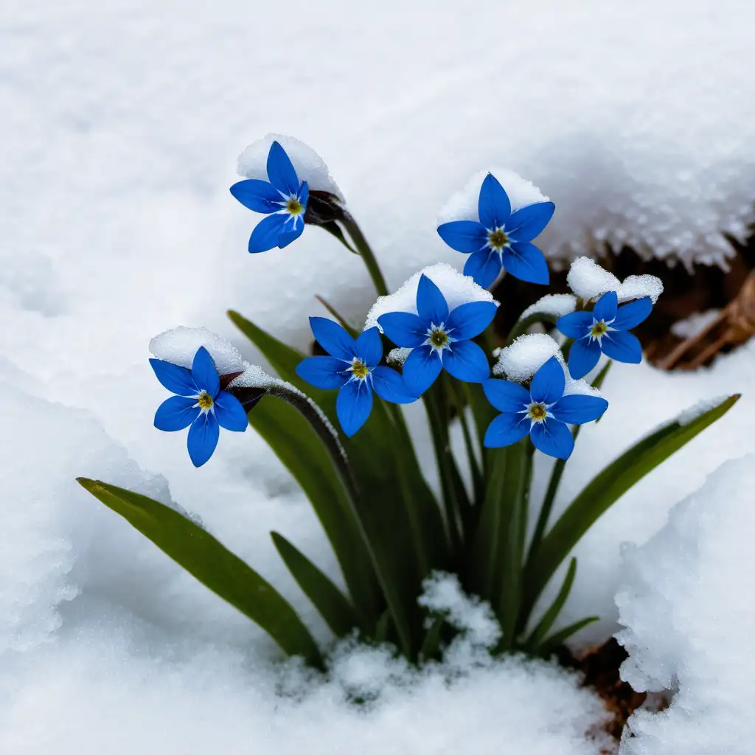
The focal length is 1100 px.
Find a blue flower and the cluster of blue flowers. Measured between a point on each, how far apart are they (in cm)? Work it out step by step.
Blue flower: pixel (540, 411), depth ≈ 22.3 cm
Cluster of blue flowers: pixel (419, 334), depth ≈ 21.7 cm
Offset across the image ≈ 2.9 cm
Depth offset = 22.3 - 21.7 = 0.6 cm
Total distance = √(offset across the image² + depth offset²) = √(2.9² + 0.6²) = 3.0 cm
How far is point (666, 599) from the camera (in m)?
0.290
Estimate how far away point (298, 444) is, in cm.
30.0
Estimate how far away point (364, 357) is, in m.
0.216
